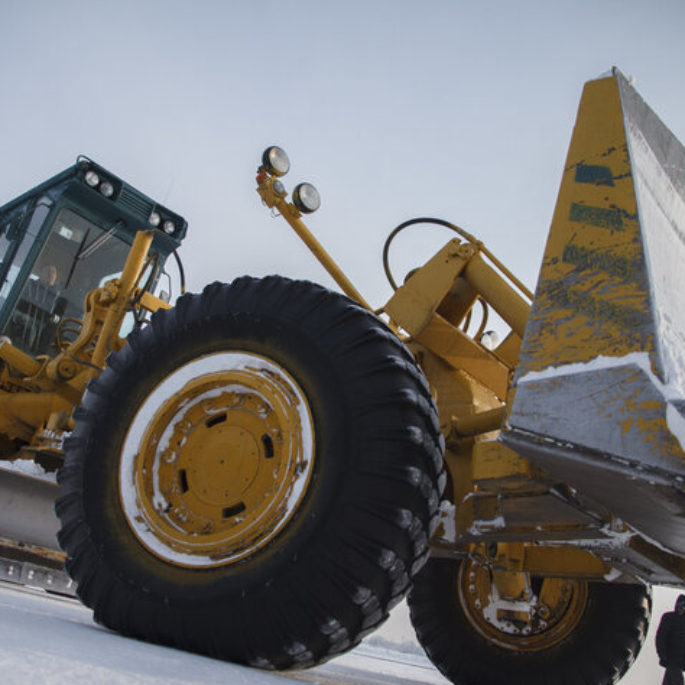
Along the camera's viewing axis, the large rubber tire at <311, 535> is 2.58 m out.
